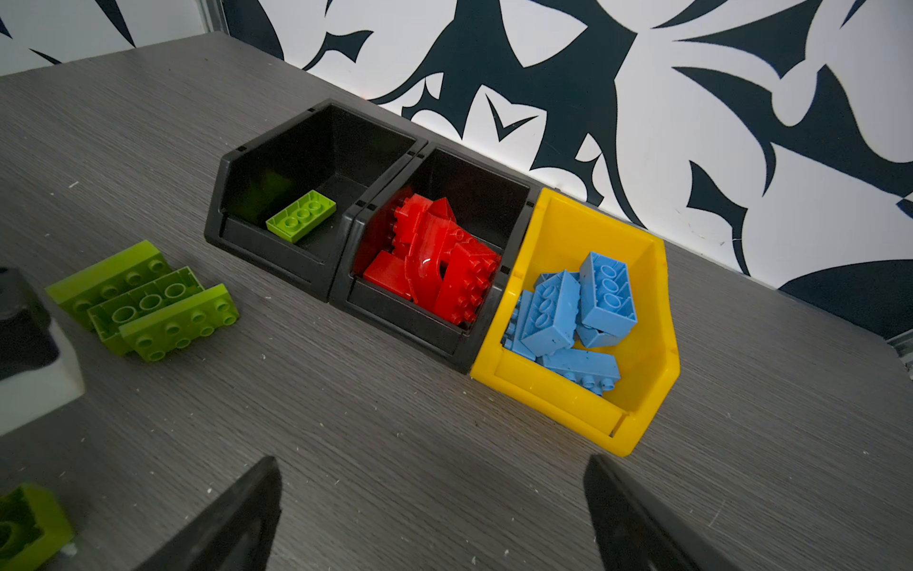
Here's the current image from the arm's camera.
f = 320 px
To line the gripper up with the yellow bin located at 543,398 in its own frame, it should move 7 centimeters to the right and 7 centimeters down.
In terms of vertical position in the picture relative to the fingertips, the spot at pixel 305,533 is further down.
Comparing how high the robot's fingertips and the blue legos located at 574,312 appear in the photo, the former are lower.
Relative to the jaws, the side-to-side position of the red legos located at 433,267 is 1 centimeter to the left.
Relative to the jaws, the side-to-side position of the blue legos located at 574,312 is 9 centimeters to the right.
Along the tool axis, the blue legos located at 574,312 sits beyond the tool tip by 14 centimeters.
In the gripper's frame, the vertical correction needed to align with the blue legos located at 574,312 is 3 centimeters down.
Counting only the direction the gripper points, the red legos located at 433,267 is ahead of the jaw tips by 17 centimeters.
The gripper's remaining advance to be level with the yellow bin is 10 centimeters.
